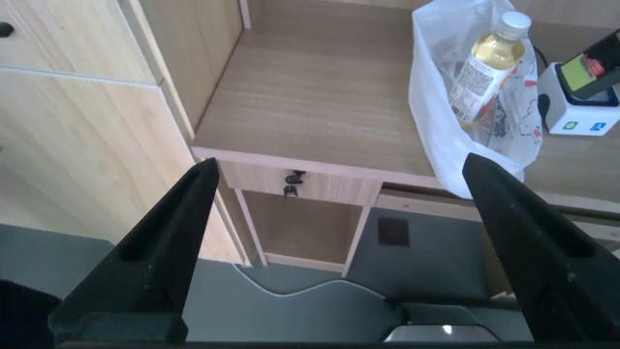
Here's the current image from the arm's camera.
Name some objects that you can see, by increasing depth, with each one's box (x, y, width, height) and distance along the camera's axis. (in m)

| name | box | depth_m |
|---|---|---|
| clear plastic bottle | [450, 12, 82, 116] | 0.432 |
| wooden cabinet | [0, 0, 255, 265] | 0.456 |
| white box device | [538, 63, 82, 73] | 0.497 |
| white plastic bag | [409, 0, 133, 199] | 0.573 |

